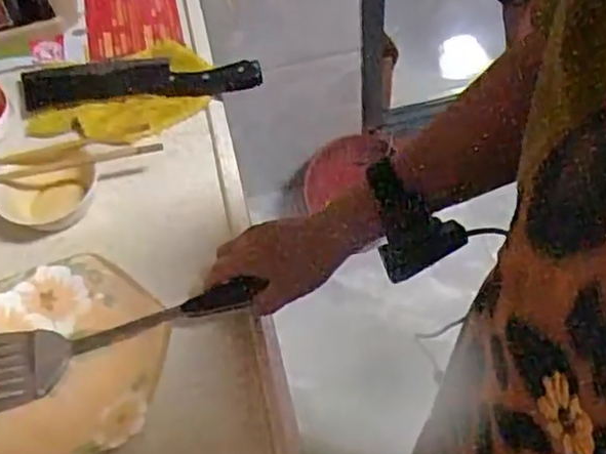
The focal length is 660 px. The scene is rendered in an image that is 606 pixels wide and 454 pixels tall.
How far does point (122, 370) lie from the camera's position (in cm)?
58.5

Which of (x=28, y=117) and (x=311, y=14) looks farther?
(x=311, y=14)

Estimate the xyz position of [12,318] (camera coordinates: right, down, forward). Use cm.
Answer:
(-27.1, 8.5, 62.0)

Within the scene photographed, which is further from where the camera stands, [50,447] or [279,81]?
[279,81]

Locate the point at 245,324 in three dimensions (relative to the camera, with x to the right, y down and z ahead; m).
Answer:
(-0.051, 0.086, 0.589)

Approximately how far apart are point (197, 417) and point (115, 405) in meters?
0.073

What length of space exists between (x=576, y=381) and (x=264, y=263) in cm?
35.0

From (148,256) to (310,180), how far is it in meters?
0.931

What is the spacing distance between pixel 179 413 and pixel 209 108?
0.364 metres

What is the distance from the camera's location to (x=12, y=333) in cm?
61.3

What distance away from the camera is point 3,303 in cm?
62.1

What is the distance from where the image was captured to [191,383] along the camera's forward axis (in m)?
0.563

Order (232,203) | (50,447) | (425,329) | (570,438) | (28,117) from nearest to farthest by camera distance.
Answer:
(570,438)
(50,447)
(232,203)
(28,117)
(425,329)

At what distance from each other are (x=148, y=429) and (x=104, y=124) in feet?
1.202

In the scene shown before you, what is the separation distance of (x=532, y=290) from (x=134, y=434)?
1.236 ft

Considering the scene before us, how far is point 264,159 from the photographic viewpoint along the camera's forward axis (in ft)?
5.360

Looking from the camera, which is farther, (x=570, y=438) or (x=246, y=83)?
(x=246, y=83)

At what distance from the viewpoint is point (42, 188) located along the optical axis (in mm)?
720

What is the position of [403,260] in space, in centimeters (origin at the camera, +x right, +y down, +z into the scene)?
(8.3, 2.8, 54.3)

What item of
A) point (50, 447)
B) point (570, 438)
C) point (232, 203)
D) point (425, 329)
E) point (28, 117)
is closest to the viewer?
point (570, 438)

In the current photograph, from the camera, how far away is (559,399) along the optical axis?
26.3cm

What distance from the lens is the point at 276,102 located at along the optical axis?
1.487 m

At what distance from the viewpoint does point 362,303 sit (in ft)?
4.509
